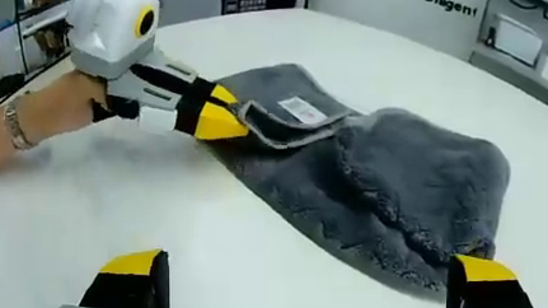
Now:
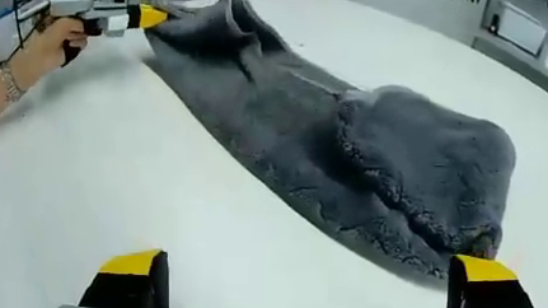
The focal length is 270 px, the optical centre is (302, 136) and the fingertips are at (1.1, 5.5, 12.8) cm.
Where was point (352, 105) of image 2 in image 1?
[351, 130]
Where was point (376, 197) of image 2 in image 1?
[375, 217]
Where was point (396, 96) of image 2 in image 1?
[393, 118]
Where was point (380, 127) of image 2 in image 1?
[378, 150]
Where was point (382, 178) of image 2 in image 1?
[379, 199]
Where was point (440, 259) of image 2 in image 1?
[436, 273]
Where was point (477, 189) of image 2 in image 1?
[470, 206]
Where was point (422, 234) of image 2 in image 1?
[419, 251]
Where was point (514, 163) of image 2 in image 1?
[507, 180]
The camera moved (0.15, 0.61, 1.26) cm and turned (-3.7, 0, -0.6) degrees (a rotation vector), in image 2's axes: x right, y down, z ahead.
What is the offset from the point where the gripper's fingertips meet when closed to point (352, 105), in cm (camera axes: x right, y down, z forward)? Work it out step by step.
Same point in image 1: (351, 130)
Lens distortion: small
With the camera's turn undone = (351, 130) rotated by (3.7, 0, 0.6) degrees = (351, 113)
Disparity in y = 113 - 105 = 8 px, too small to triangulate
Depth by eye: about 19.8 cm
Right of the camera = (x - centre x) * depth / focal length = (352 - 302) * 19.8 / 270 = 3.7 cm
Down from the camera = (y - centre y) * depth / focal length = (105 - 136) * 19.8 / 270 = -2.3 cm
Offset = (right, down, depth) - fingertips = (3.7, -2.3, 19.8) - (1.1, 5.5, 12.8) = (2.6, -7.8, 7.0) cm
Between the fingers? no
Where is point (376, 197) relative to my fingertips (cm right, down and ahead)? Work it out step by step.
Same point in image 1: (375, 217)
Lens distortion: small
With the camera's turn undone = (375, 217) rotated by (3.7, 0, 0.6) degrees = (373, 199)
Disparity in x = 373 - 376 = -3 px, too small to triangulate
Depth by eye: about 18.1 cm
Right of the camera: about 5.2 cm
Down from the camera: about 4.3 cm
Offset = (right, down, depth) - fingertips = (5.2, 4.3, 18.1) - (1.1, 5.5, 12.8) = (4.1, -1.2, 5.3) cm
Between the fingers? no
